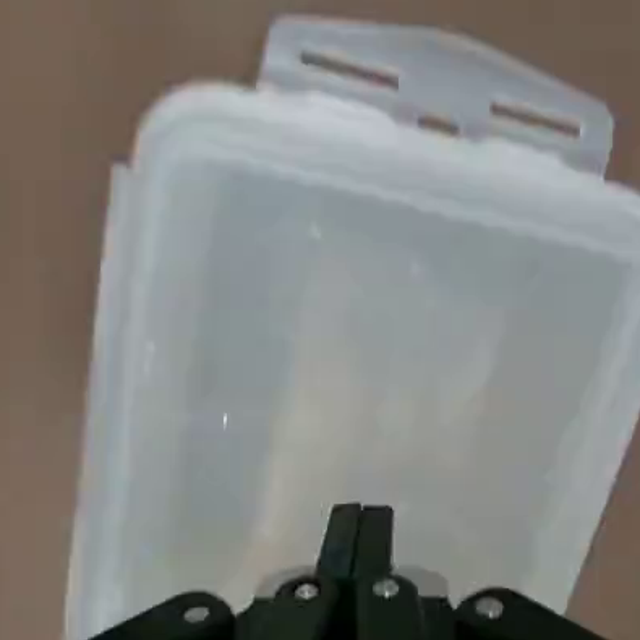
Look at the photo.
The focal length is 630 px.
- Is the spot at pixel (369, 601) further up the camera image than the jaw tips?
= No
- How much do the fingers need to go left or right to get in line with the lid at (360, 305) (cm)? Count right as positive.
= -1.0
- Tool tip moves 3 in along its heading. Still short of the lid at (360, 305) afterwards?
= Yes
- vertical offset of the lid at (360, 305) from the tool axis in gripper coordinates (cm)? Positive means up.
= 4.2
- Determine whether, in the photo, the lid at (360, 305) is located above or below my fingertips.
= Above
